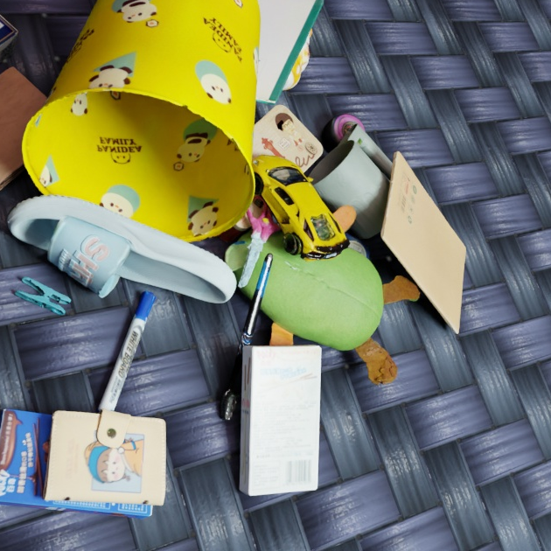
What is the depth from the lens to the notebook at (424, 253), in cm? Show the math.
Edge pixels: (395, 152), (456, 333)
Actual span across the view ≈ 24.7 cm
Span in pixels = √((456 - 395)² + (333 - 152)²) = 191 px
Focal length ≈ 800 px
Distance from the camera = focal length · actual span / span in pixels = 800 · 24.7 / 191 = 103.5 cm
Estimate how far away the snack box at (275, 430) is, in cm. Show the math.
Edge pixels: (282, 346), (278, 494)
Actual span across the view ≈ 16.1 cm
Span in pixels = √((282 - 278)² + (494 - 346)²) = 148 px
Distance from the camera = focal length · actual span / span in pixels = 800 · 16.1 / 148 = 87.0 cm
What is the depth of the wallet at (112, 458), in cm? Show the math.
Edge pixels: (48, 458), (166, 458)
Actual span across the view ≈ 11.4 cm
Span in pixels = 166 - 48 = 118 px
Distance from the camera = focal length · actual span / span in pixels = 800 · 11.4 / 118 = 77.3 cm
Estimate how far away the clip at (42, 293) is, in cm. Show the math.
Edge pixels: (20, 278), (70, 303)
Actual span across the view ≈ 5.8 cm
Span in pixels = √((70 - 20)² + (303 - 278)²) = 56 px
Distance from the camera = focal length · actual span / span in pixels = 800 · 5.8 / 56 = 82.9 cm
